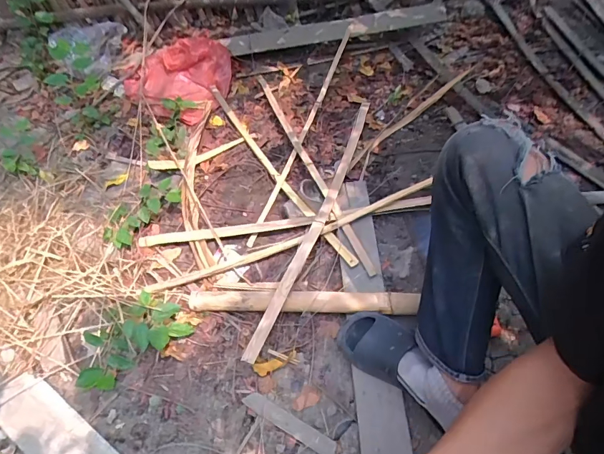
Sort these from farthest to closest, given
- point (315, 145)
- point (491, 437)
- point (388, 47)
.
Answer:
point (388, 47), point (315, 145), point (491, 437)

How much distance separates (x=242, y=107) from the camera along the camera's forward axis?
4.525 ft

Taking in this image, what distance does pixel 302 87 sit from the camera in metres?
1.38

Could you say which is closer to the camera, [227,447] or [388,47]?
[227,447]

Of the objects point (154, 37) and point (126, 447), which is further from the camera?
point (154, 37)

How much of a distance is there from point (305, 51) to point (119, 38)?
688mm

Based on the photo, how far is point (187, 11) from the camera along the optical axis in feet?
5.00

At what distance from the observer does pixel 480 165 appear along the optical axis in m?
0.54

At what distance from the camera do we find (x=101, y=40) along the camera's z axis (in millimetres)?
1476

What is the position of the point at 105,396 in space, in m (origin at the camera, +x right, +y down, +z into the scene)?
(-0.426, 0.367, 0.877)

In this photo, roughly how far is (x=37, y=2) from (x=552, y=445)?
1.89 meters

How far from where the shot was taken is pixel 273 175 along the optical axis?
1.18 meters

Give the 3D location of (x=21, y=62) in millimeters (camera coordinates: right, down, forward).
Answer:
(-1029, -602, 1492)

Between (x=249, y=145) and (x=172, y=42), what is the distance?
1.798 feet

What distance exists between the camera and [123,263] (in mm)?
1044

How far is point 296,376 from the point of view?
0.87 meters

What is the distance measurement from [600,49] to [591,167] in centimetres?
49.8

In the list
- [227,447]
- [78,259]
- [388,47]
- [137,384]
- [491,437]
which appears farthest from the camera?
[388,47]

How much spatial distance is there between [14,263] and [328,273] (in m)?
0.78

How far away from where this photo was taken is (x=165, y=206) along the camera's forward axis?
1.15 meters

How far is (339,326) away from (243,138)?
676mm

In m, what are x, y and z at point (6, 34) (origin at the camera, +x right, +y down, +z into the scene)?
(-1.131, -0.735, 1.557)

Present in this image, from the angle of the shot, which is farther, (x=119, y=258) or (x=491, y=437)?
(x=119, y=258)
